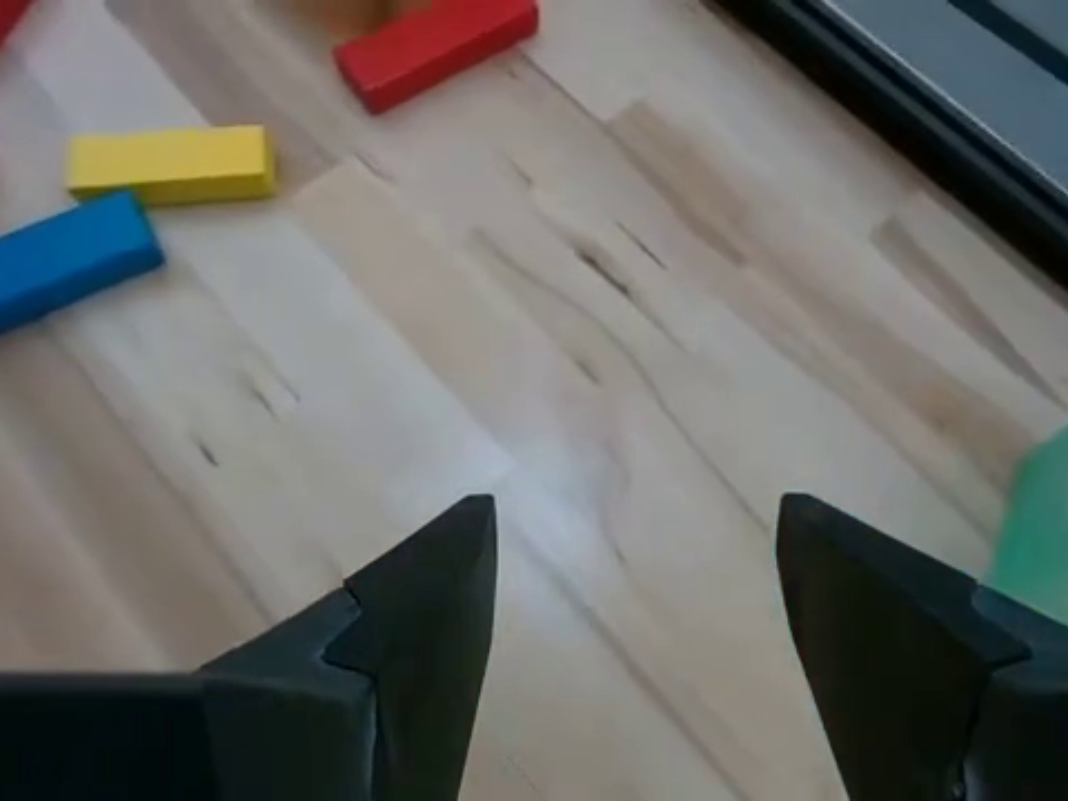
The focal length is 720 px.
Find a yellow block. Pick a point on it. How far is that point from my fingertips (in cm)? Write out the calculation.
Where the fingertips would meet: pixel (634, 528), depth ~ 10.9 cm
Yellow block: pixel (188, 165), depth ~ 28.2 cm
Ahead = object depth - fingertip depth = 28.2 - 10.9 = 17.3 cm
Right of the fingertips ~ -15.9 cm
Down from the fingertips ~ -11.3 cm
Straight-line distance = sqrt(ahead**2 + right**2 + down**2) = sqrt(17.3**2 + (-15.9)**2 + (-11.3)**2) = 26.1 cm
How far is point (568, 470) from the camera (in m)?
0.264
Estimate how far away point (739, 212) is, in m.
0.309
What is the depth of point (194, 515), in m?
0.250
